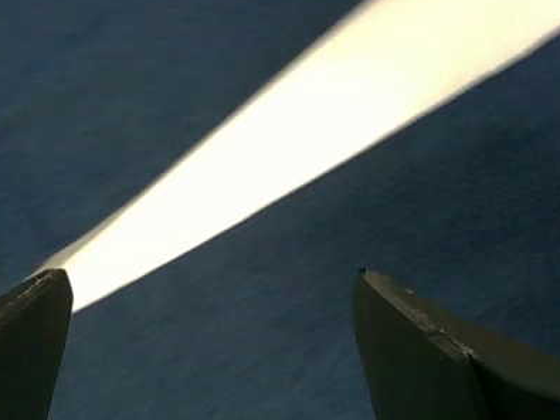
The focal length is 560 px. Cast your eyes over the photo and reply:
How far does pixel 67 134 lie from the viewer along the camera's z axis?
287mm

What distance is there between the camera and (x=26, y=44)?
287 mm

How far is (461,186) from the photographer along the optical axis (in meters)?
0.248

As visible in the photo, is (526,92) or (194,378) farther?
(194,378)

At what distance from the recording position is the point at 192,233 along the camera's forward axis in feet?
0.911

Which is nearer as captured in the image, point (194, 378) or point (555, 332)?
point (555, 332)

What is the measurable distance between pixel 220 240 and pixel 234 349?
0.054 metres

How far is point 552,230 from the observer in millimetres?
241

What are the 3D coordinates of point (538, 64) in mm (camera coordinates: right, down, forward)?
(103, -59, 239)

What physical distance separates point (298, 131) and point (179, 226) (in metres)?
0.076

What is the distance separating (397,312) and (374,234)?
14.4 cm

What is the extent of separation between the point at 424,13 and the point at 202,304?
6.63 inches

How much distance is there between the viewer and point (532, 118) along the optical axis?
0.241 meters

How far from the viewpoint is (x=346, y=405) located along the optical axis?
0.265m

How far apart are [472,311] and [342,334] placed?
5.7 cm

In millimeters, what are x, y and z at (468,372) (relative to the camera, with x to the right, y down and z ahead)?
(27, 24, 85)

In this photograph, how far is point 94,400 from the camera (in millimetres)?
296

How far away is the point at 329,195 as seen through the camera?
0.261 meters

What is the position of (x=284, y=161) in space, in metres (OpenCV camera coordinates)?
(0.001, -0.023, 0.265)

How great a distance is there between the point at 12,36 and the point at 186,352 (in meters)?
0.195
